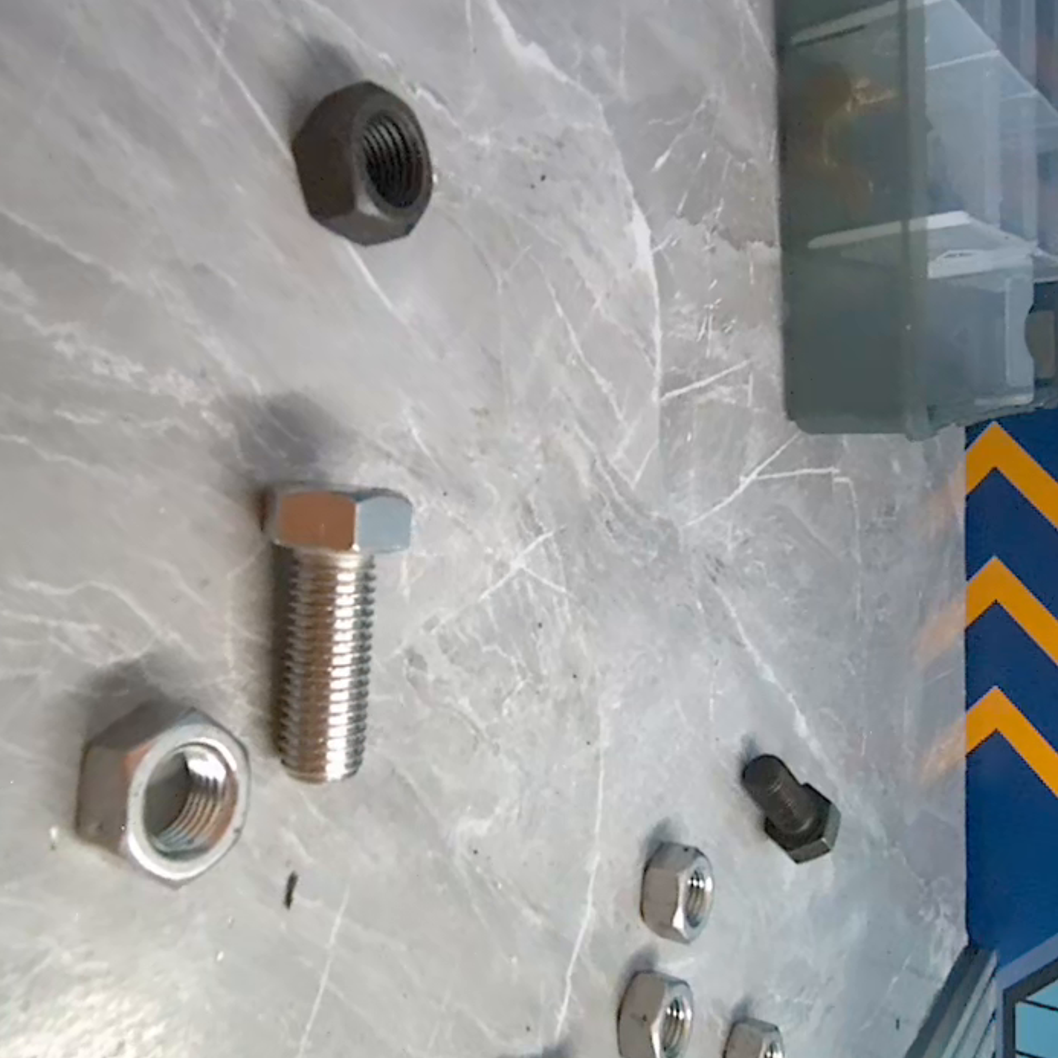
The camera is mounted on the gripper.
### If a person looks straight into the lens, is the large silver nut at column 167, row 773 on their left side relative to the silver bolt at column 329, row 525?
no

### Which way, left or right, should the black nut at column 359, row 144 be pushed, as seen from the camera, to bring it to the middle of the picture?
right

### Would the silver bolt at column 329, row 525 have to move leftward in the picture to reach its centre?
no

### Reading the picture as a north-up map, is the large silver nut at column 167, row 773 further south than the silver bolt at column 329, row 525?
yes

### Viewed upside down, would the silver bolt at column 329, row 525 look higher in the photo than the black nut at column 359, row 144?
yes

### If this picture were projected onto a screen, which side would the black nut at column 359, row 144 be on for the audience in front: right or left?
left

